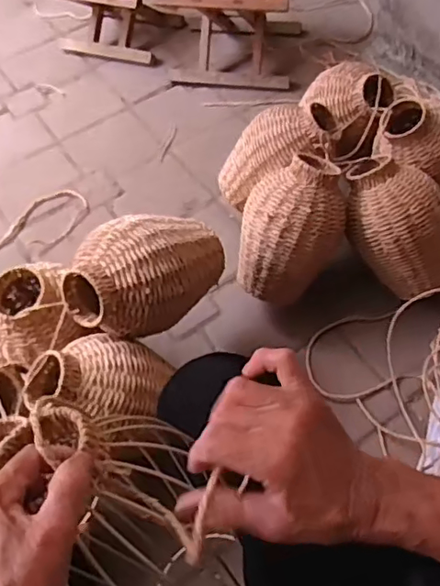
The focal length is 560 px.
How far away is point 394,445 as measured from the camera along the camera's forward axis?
3.016 ft

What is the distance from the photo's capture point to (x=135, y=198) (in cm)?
132.6

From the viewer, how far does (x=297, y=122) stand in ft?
3.412

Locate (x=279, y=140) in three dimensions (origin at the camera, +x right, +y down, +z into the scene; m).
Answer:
(0.114, -0.283, 1.048)

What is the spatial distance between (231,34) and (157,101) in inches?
12.95

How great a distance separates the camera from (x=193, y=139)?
1.403 m

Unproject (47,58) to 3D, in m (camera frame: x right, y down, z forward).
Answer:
(-0.492, -0.677, 1.677)

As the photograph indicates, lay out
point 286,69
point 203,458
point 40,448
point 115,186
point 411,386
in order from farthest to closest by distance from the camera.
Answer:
point 286,69
point 115,186
point 411,386
point 40,448
point 203,458

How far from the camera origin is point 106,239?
80.2 cm

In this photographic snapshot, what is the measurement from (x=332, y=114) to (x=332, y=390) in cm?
54.9

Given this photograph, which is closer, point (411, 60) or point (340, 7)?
point (411, 60)

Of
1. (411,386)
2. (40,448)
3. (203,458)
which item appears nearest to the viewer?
(203,458)

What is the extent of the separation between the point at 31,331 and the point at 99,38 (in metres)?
1.124

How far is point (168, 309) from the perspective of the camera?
0.821 m

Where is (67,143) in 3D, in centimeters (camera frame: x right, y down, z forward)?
(-37.9, -37.6, 145.9)

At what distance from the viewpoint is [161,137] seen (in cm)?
145.6

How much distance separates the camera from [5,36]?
5.865 feet

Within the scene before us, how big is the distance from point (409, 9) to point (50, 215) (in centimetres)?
100.5

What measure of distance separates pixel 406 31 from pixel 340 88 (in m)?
0.472

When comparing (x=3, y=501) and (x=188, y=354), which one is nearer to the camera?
(x=3, y=501)

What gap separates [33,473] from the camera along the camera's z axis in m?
0.368

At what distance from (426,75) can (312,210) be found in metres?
0.771

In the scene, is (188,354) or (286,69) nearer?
(188,354)
